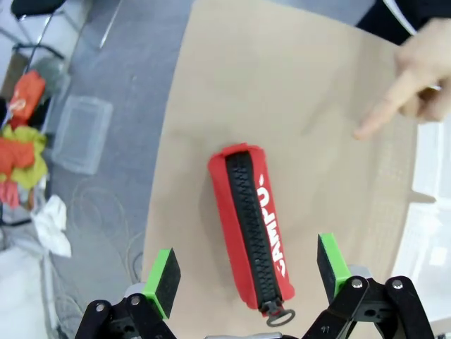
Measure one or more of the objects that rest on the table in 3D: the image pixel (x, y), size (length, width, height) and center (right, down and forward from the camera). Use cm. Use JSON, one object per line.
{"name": "red pencil case", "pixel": [239, 173], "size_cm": [29.0, 7.0, 10.1], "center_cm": [4.3, 11.6, 31.1]}

